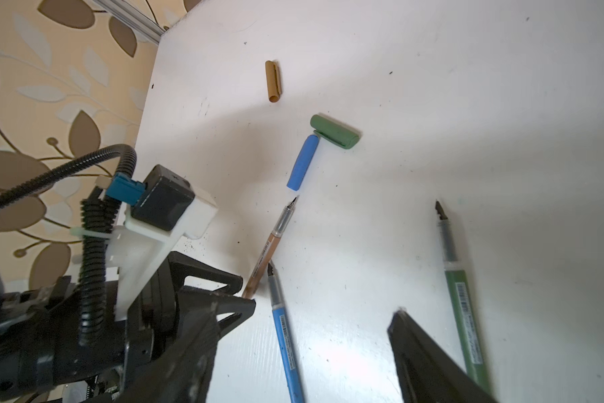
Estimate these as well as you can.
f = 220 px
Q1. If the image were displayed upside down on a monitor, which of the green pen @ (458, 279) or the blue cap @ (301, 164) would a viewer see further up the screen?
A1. the green pen

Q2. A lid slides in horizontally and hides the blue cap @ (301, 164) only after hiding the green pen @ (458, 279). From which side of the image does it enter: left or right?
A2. right

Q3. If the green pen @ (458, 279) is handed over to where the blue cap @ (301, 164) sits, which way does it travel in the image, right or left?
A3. left

